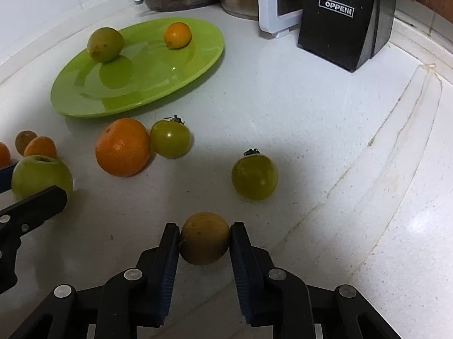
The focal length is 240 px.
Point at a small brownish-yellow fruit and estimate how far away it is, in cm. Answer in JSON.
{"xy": [204, 238], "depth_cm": 10.7}
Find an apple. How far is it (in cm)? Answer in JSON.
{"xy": [40, 176], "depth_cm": 12.8}
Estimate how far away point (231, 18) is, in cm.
33.1
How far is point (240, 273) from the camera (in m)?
0.088
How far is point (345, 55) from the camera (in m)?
0.207
